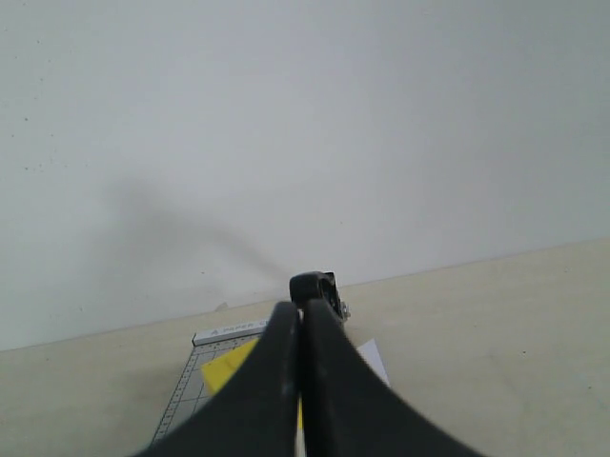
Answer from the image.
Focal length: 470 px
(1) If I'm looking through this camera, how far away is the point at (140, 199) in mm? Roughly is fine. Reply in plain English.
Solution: The depth of the point at (140, 199) is 702 mm.
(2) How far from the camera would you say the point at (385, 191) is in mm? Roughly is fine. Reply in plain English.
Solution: The depth of the point at (385, 191) is 664 mm.
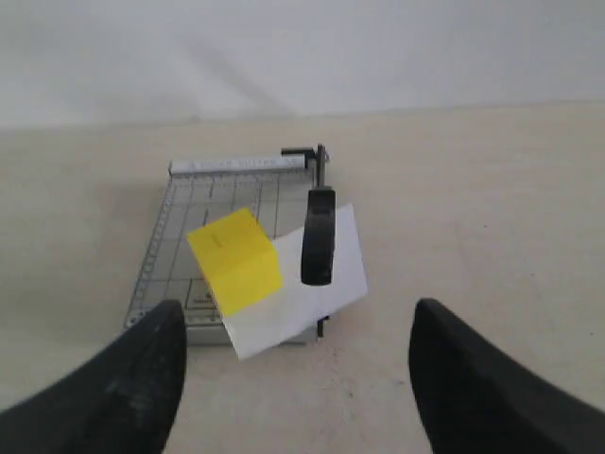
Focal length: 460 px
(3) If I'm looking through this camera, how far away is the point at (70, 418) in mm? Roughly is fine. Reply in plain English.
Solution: The depth of the point at (70, 418) is 67 mm.
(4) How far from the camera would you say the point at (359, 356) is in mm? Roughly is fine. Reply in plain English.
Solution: The depth of the point at (359, 356) is 428 mm.
